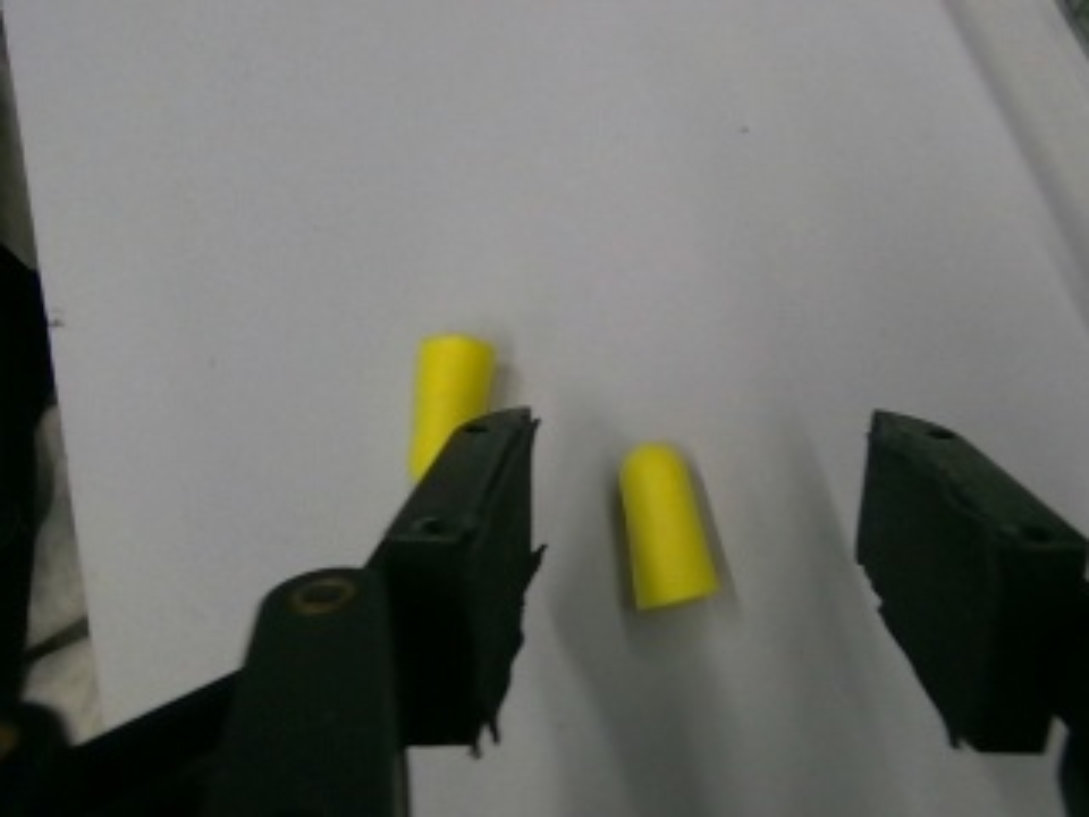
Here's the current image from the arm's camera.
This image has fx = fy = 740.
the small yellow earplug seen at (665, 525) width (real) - 12 mm
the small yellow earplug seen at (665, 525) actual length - 25 mm
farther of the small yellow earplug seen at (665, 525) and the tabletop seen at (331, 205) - the tabletop
